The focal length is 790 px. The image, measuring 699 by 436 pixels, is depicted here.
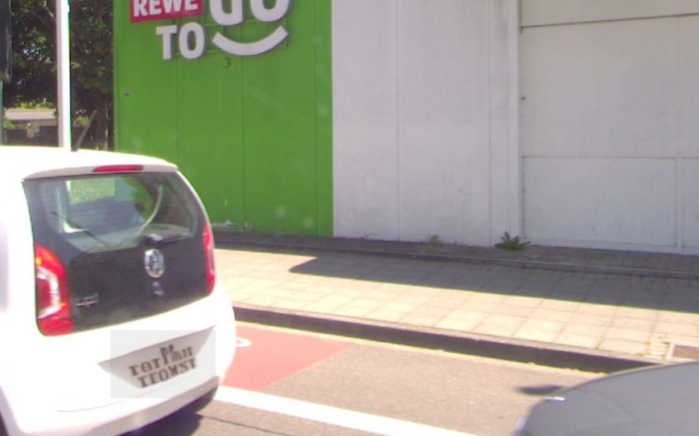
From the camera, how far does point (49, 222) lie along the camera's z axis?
10.4ft

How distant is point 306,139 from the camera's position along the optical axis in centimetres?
1012

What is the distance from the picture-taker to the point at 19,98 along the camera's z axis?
87.3 ft

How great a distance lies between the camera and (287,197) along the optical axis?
33.8ft

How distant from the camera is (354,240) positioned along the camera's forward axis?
9.80 m

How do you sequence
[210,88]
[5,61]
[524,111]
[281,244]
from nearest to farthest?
1. [524,111]
2. [281,244]
3. [210,88]
4. [5,61]

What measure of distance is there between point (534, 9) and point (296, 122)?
3174 millimetres

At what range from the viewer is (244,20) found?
10.2m

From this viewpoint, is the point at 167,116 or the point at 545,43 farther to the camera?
the point at 167,116

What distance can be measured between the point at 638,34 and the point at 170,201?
20.5ft

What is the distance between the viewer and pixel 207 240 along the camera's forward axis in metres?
4.12

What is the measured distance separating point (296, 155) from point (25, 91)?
1994cm

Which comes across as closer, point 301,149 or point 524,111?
point 524,111

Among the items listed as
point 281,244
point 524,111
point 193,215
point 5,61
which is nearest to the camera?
point 193,215

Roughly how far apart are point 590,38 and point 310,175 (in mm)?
3637

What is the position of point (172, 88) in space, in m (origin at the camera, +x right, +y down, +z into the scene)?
(-2.52, -1.76, 10.92)

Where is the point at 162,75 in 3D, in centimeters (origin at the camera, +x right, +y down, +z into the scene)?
(-268, -195, 1098)

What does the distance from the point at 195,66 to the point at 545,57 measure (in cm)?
464

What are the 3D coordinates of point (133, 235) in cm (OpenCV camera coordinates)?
(-102, 8, 366)

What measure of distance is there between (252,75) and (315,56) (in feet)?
3.18

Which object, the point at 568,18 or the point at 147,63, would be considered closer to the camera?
the point at 568,18

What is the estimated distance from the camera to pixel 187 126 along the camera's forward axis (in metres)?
10.9

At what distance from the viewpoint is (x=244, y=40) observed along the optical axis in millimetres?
10345
